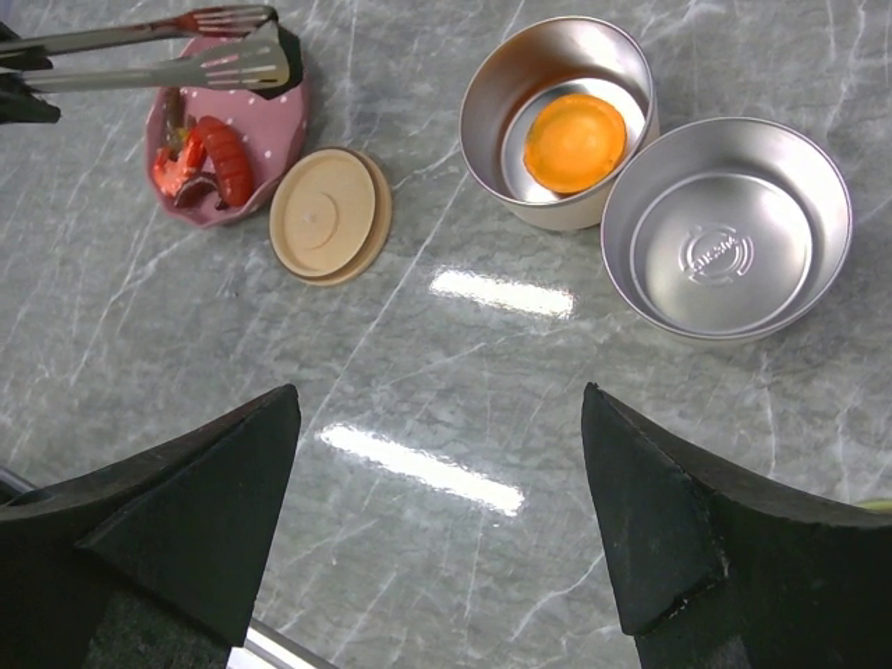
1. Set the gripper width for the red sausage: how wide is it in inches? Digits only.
1.2
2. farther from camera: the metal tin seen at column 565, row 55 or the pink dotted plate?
pink dotted plate
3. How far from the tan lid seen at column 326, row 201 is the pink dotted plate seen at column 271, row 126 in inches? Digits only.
4.0
